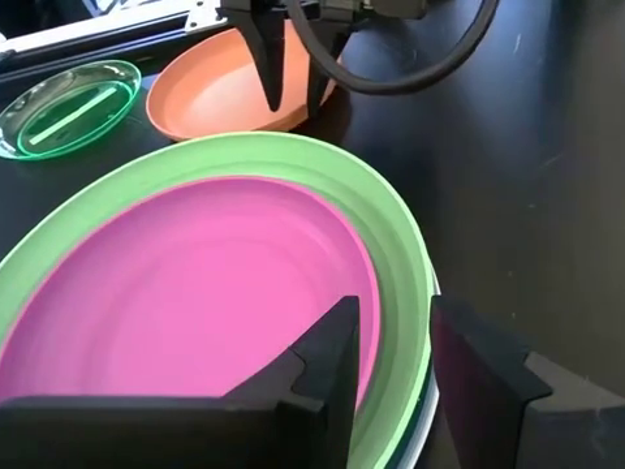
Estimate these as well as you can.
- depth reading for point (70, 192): 388 millimetres
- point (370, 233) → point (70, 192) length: 289 millimetres
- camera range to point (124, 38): 533 millimetres
